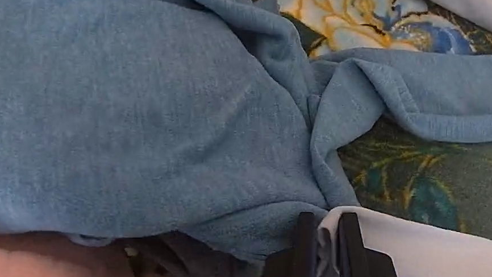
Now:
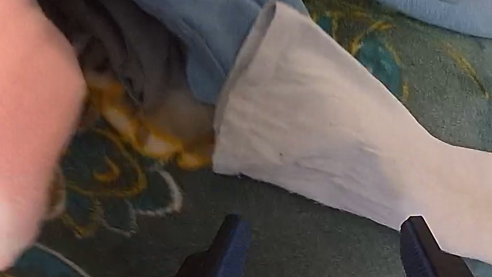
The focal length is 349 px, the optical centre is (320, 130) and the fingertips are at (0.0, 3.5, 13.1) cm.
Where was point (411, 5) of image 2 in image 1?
[456, 131]
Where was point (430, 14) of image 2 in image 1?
[477, 134]
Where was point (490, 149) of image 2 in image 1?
out of view
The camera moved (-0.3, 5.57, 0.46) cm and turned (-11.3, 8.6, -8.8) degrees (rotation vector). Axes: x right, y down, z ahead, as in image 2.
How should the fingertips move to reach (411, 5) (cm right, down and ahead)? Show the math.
Same point in image 1: (456, 131)
Lens distortion: too large to triangulate
Depth ≈ 23.6 cm
Right of the camera ≈ 6.6 cm
Down from the camera ≈ -9.0 cm
Offset = (right, down, depth) − fingertips = (6.6, -9.0, 23.6) − (0.0, 3.5, 13.1) = (6.6, -12.5, 10.5) cm
Between the fingers? no
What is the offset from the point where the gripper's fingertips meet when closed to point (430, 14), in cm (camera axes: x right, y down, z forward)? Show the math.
Same point in image 1: (477, 134)
Lens distortion: too large to triangulate
Depth ≈ 24.5 cm
Right of the camera ≈ 8.3 cm
Down from the camera ≈ -8.7 cm
Offset = (right, down, depth) − fingertips = (8.3, -8.7, 24.5) − (0.0, 3.5, 13.1) = (8.3, -12.2, 11.4) cm
Between the fingers? no
